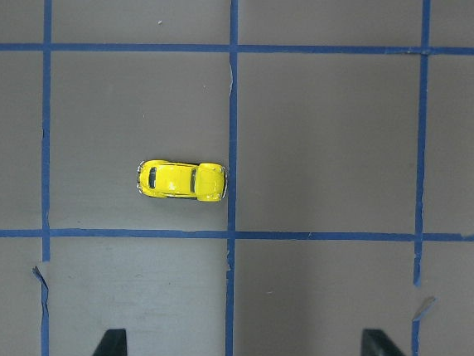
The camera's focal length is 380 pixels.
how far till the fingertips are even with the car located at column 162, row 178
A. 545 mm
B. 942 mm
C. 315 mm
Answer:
C.
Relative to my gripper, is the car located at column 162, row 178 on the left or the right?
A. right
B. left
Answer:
B.
